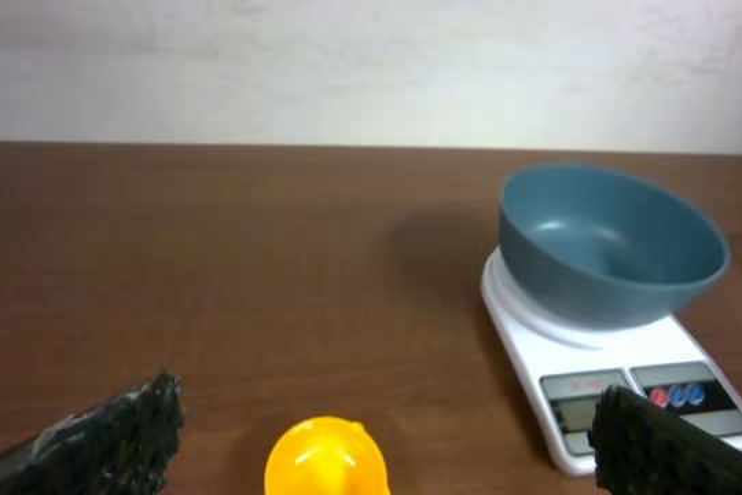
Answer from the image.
**How much is the width of the bowl seen at (616, 252)?
(A) 100mm (B) 163mm**
B

**Which sits closer to the camera, the bowl seen at (616, 252) or the yellow scoop, in this frame?
(A) the yellow scoop (B) the bowl**
A

**Looking at this photo, what's the depth of the white digital scale?
(A) 328mm (B) 501mm**
A

